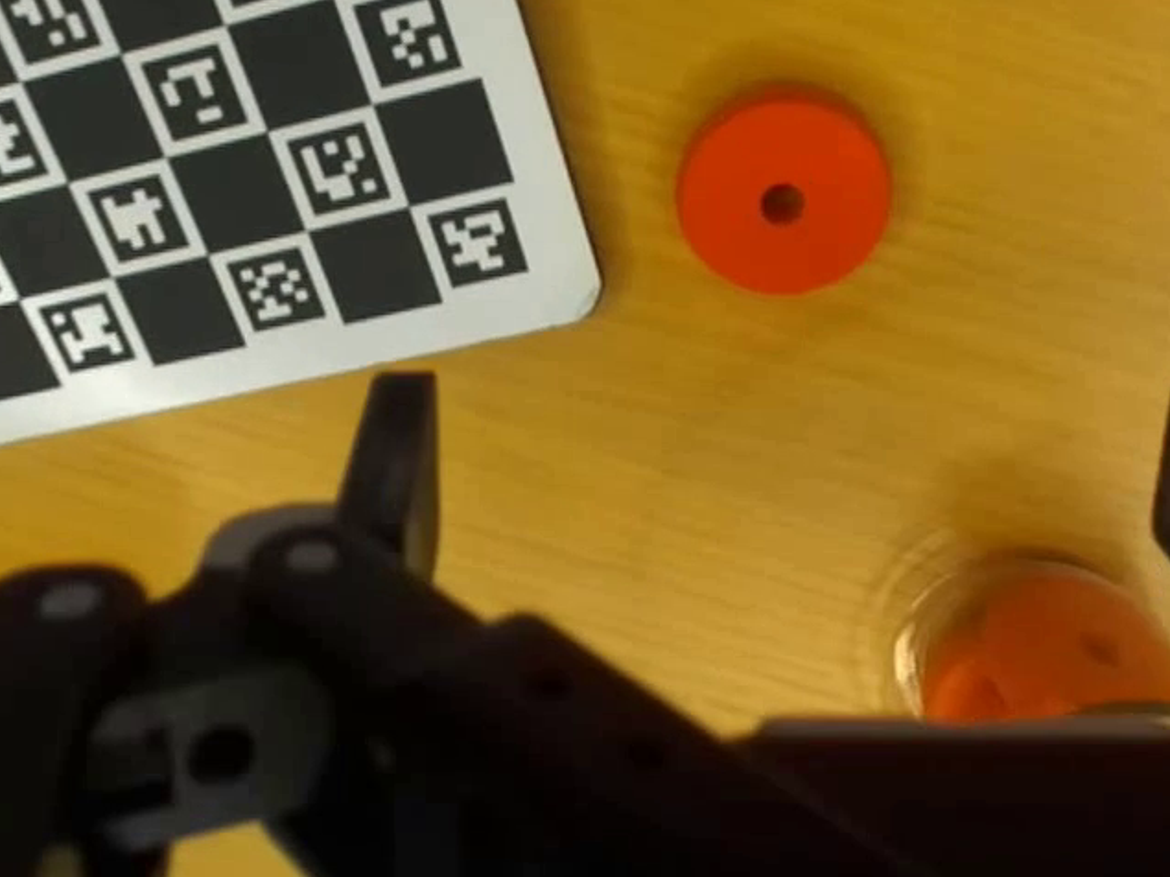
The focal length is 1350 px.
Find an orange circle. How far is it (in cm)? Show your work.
Pixel: (785, 170)
Edge pixels: (678, 194), (890, 194)
Size in the image = 890 − 678 = 212 px
Real size ≈ 3.7 cm
Distance from the camera = focal length × real size ÷ size in the image = 1350 × 3.7 ÷ 212 = 23.6 cm
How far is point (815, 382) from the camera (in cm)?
25.9
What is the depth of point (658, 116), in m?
0.243
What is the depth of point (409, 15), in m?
0.230
